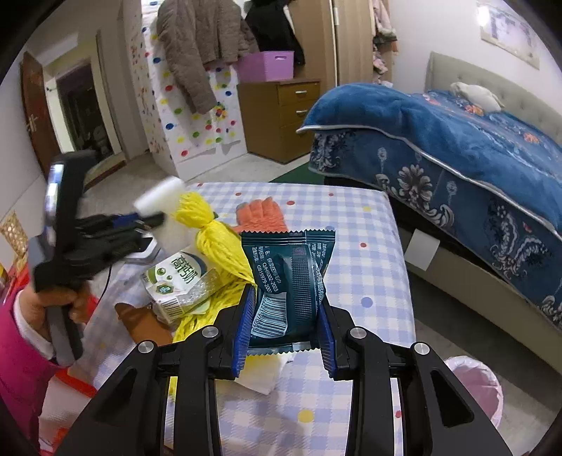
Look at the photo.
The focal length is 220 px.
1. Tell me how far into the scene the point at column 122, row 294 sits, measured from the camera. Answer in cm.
26.4cm
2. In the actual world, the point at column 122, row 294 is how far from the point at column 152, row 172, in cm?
193.4cm
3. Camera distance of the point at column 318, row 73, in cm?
118.4cm
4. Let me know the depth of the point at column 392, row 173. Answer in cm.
45.6cm
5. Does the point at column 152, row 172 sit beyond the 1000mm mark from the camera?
yes
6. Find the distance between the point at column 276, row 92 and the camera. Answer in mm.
1112mm
